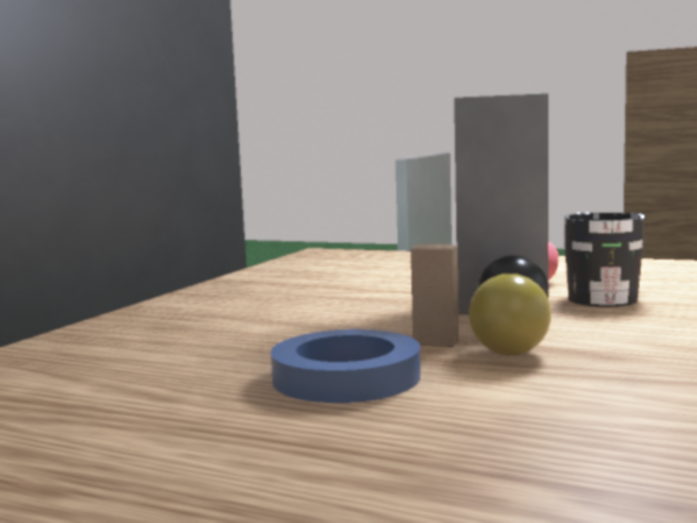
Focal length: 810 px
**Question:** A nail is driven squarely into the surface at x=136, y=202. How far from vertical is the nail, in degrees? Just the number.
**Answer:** 90

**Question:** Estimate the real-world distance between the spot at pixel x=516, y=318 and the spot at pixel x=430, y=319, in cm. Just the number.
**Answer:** 9.0

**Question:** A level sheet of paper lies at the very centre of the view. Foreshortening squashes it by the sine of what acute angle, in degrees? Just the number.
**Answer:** 10

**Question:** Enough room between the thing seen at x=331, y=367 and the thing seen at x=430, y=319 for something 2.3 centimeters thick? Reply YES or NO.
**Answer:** YES

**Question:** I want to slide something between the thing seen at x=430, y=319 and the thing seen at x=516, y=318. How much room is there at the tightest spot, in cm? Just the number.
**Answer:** 1.7

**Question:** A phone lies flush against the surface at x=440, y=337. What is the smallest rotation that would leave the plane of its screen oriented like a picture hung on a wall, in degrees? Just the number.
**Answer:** 0

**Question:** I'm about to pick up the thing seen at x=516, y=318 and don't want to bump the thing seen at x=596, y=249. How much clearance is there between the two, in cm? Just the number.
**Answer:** 15.9

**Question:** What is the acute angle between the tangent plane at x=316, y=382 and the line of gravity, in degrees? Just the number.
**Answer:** 0

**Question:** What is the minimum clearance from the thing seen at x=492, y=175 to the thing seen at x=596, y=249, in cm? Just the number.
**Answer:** 2.3

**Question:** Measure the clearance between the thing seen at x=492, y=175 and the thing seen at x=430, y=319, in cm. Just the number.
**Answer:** 9.6

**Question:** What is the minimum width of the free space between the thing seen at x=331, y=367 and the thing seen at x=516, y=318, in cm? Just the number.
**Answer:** 5.4

